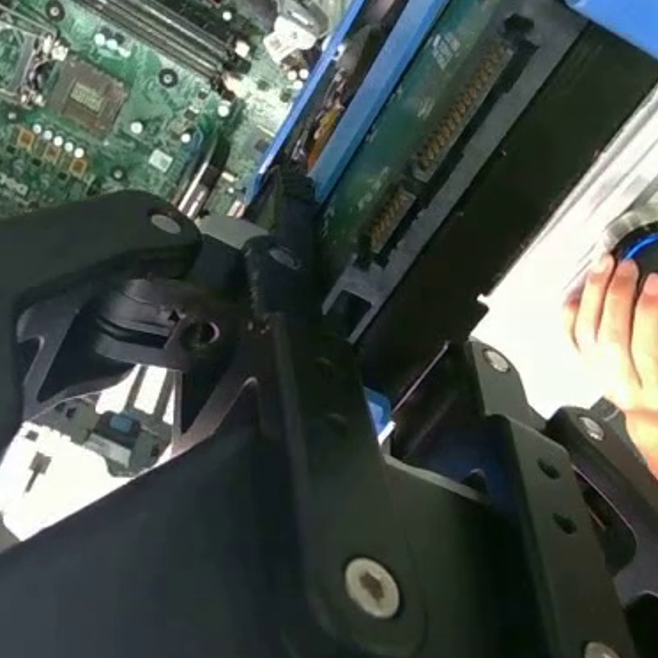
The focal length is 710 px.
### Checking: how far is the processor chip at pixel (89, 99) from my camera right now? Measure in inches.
17.2 in.

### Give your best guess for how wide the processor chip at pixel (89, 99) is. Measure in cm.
3.9 cm.

